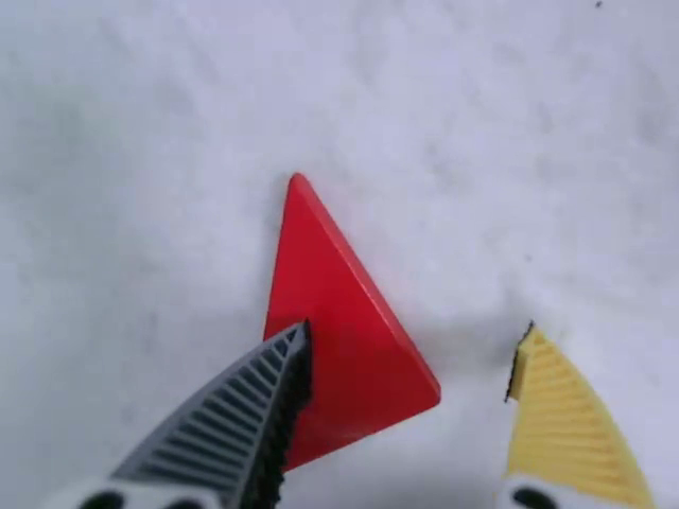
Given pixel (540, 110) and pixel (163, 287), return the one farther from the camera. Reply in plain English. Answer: Out of pixel (540, 110) and pixel (163, 287), the one further from the camera is pixel (163, 287).
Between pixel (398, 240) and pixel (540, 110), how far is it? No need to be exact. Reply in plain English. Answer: The vector from pixel (540, 110) to pixel (398, 240) has a length of 4 cm.
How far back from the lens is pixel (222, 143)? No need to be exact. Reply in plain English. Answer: The depth at pixel (222, 143) is 13 cm.
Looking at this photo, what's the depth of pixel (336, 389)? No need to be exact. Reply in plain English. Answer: Relative to the camera, pixel (336, 389) sits at a depth of 13 cm.
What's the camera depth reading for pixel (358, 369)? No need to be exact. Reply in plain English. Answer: The estimated depth of pixel (358, 369) from the camera is 12 cm.
